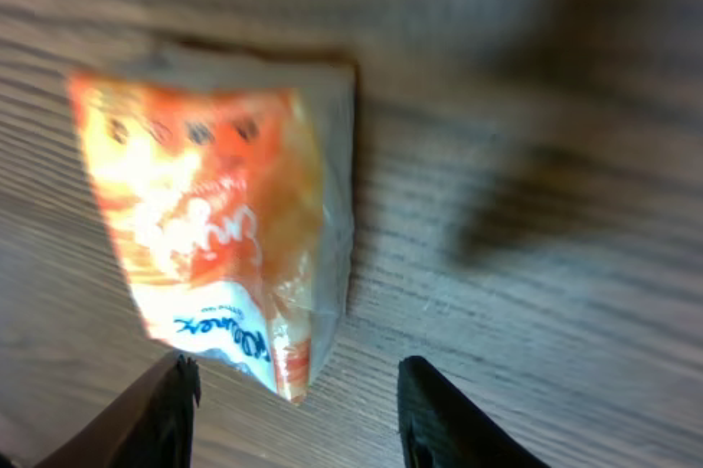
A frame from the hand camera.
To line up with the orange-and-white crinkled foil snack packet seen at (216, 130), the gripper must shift left.
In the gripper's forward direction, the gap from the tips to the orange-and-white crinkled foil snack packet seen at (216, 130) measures 0.7 cm.
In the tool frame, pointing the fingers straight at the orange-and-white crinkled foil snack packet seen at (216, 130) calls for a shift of 1.5 cm left and 5.0 cm up.
